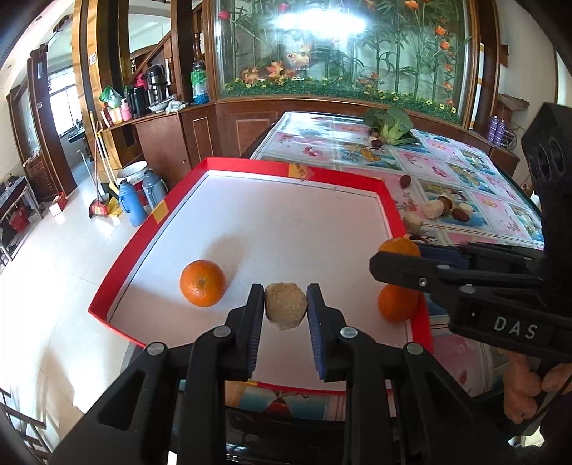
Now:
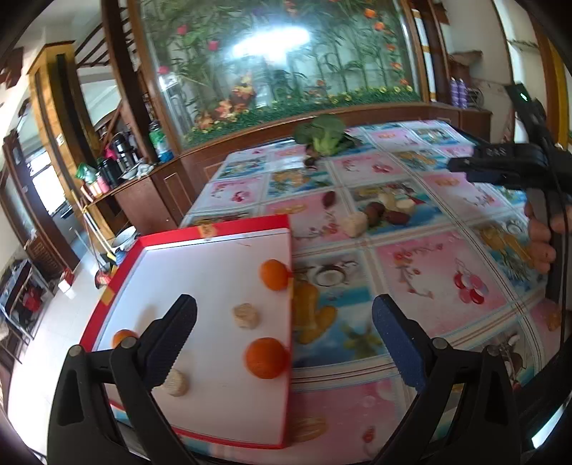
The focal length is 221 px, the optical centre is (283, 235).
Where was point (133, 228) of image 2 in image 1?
[144, 163]
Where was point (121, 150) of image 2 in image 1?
[153, 82]
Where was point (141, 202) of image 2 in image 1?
[161, 138]
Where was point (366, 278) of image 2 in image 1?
hidden
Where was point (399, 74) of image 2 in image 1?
[448, 94]
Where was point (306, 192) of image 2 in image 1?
[380, 169]
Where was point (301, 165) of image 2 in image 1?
[367, 144]
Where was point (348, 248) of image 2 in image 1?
[427, 226]
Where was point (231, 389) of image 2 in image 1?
hidden
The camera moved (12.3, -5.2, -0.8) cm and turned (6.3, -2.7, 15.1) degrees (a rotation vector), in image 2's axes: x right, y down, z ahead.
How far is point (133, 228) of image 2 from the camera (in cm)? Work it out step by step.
In image 1: (144, 163)
Lens distortion: too large to triangulate
Estimated depth ≈ 151.3 cm
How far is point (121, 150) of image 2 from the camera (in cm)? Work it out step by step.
In image 1: (153, 82)
Lens distortion: too large to triangulate
Estimated depth ≈ 129.4 cm
